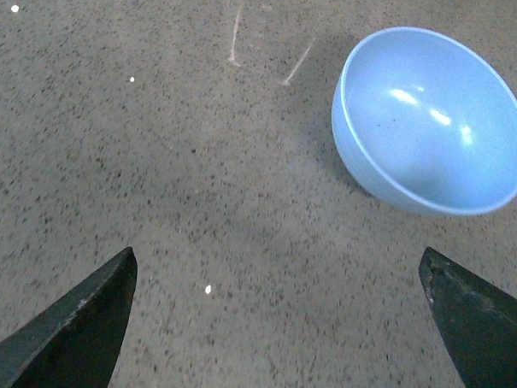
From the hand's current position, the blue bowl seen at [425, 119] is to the right.
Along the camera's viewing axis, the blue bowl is 11 in out.
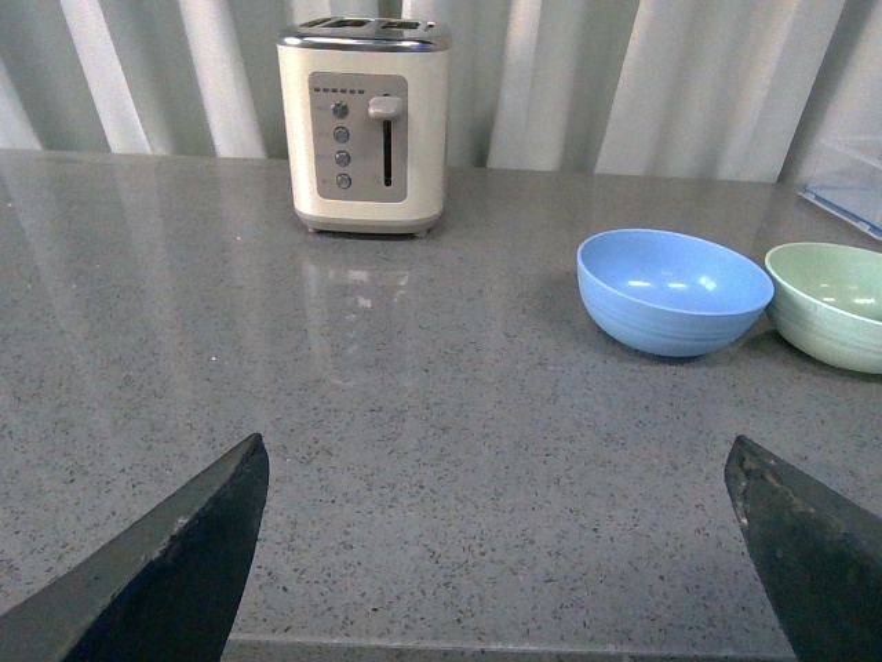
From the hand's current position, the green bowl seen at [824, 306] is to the right.
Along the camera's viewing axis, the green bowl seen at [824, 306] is 14 in out.
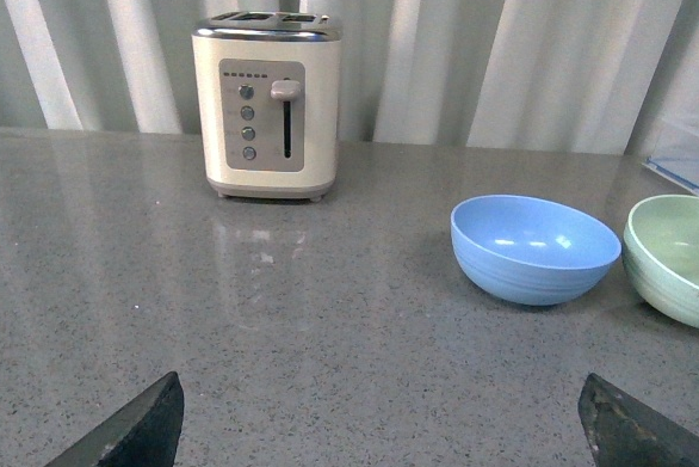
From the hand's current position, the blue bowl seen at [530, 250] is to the right.
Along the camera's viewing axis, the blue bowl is 17 in out.
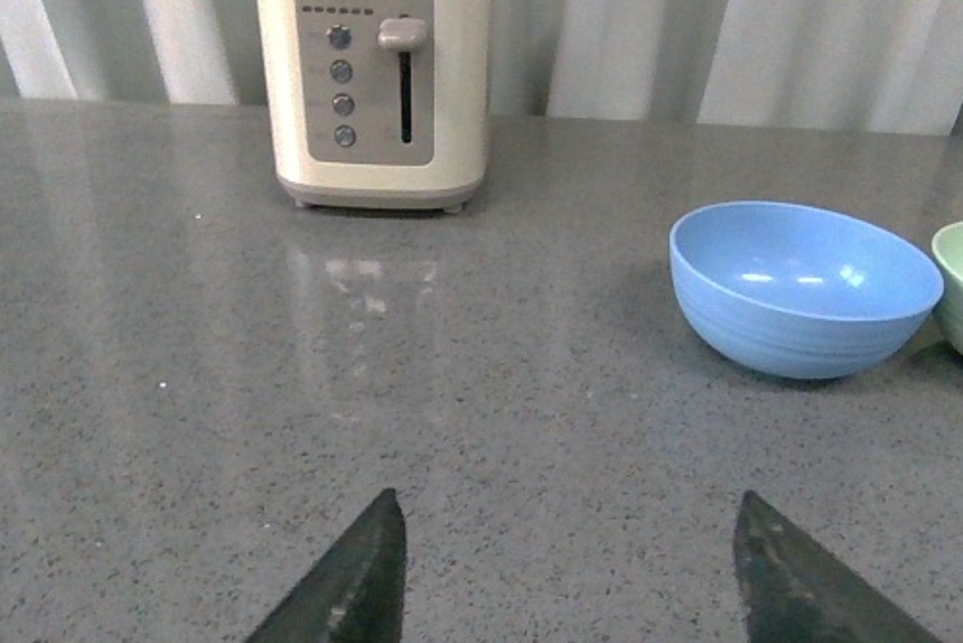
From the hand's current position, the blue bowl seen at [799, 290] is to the right.
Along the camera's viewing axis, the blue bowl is 17 in out.
